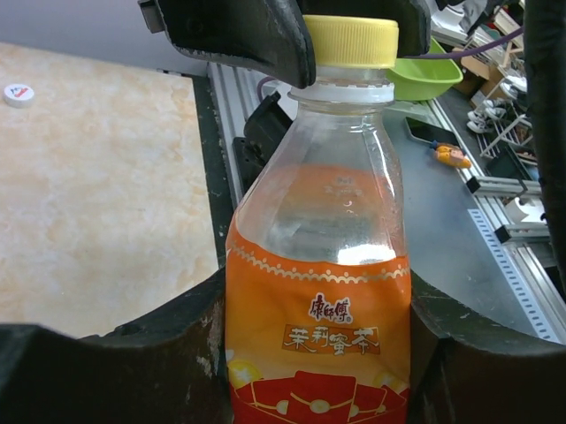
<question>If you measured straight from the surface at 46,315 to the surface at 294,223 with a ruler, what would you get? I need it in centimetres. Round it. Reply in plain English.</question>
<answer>The direct distance between the surface at 46,315 and the surface at 294,223 works out to 38 cm.</answer>
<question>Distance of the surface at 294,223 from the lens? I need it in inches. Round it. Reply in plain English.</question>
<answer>Along the camera's viewing axis, the surface at 294,223 is 4 in out.</answer>
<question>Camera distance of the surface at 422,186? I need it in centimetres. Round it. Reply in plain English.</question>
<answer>The estimated depth of the surface at 422,186 from the camera is 73 cm.</answer>
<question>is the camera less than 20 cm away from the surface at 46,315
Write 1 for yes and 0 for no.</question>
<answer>0</answer>
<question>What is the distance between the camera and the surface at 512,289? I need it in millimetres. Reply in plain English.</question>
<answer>The depth of the surface at 512,289 is 646 mm.</answer>
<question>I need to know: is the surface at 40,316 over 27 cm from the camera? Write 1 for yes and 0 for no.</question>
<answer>1</answer>
